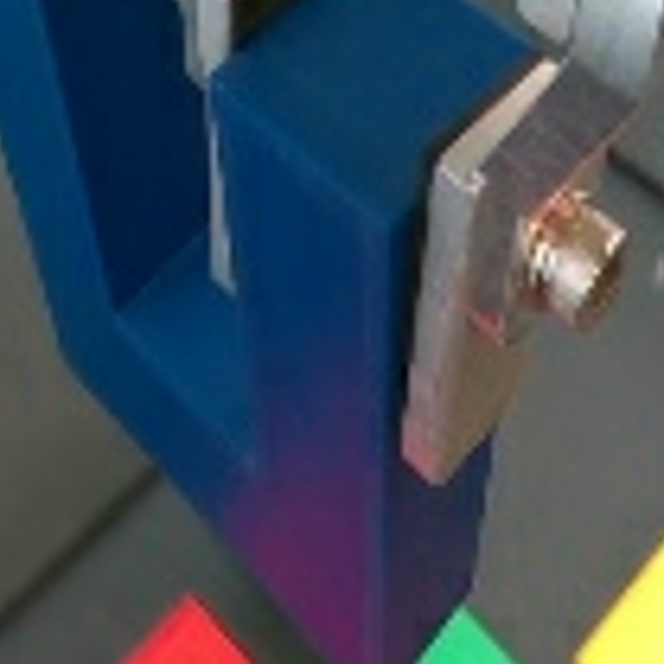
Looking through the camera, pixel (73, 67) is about 17.4 centimetres away.
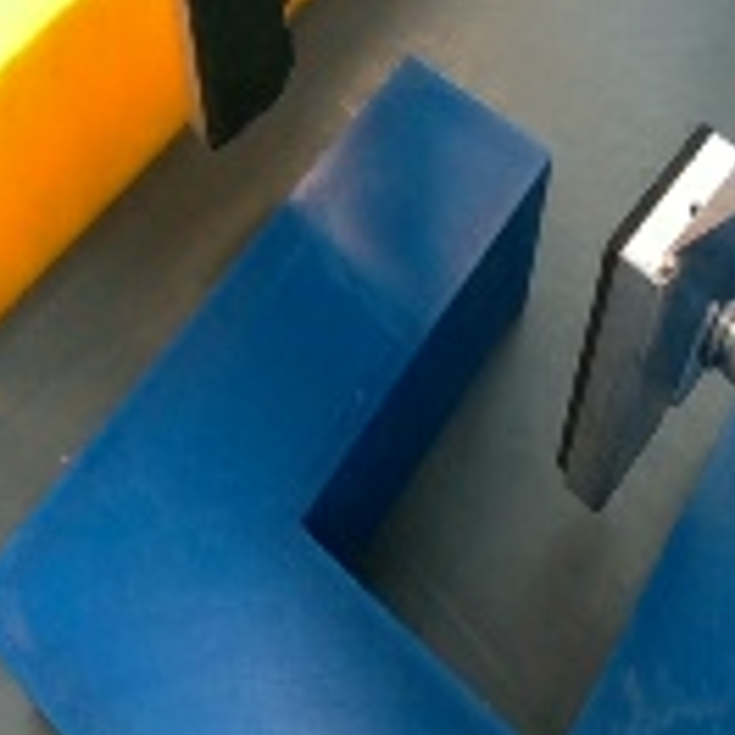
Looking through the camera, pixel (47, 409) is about 16.0 centimetres away.
